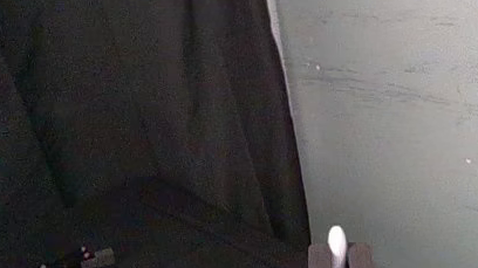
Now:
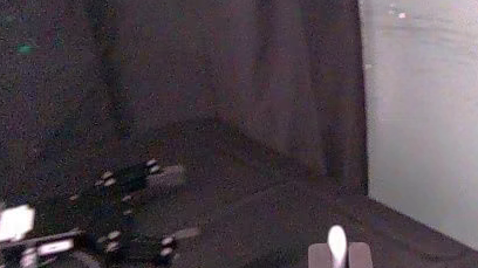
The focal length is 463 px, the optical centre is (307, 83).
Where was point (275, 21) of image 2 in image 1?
[204, 80]
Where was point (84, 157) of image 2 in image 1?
[30, 230]
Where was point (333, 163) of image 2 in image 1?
[272, 202]
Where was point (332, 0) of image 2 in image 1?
[254, 57]
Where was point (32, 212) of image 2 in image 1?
out of view
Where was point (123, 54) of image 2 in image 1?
[60, 128]
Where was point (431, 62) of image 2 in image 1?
[347, 107]
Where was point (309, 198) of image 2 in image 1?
[238, 251]
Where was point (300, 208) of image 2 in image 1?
[229, 263]
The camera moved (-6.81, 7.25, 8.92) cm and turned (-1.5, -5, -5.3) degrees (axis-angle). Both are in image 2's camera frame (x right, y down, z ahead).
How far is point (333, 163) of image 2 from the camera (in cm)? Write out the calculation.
In image 1: (272, 202)
Lens distortion: small
Corrected for the turn = (272, 202) rotated by (1.5, 5, 5.3) degrees = (302, 187)
Shift in x = 302 - 333 = -31 px
Pixels from centre = 302 - 307 = -5 px
Depth = (focal length × move right - pixels from centre × move ahead) / shift = (463 × (-6.81) - (-5) × 8.92) / (-31) = (-3153.03 - (-44.6)) / (-31) = -3108.43 / (-31) = 100.3 cm
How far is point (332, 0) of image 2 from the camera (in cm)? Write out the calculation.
In image 1: (254, 57)
Lens distortion: small
Corrected for the turn = (254, 57) rotated by (1.5, 5, 5.3) degrees = (298, 42)
Shift in y = 42 - 0 = 42 px
Pixels from centre = 42 - 83 = -41 px
Depth = (focal length × move down - pixels from centre × move ahead) / shift = (463 × 7.25 - (-41) × 8.92) / 42 = (3356.75 - (-365.72)) / 42 = 3722.47 / 42 = 88.6 cm
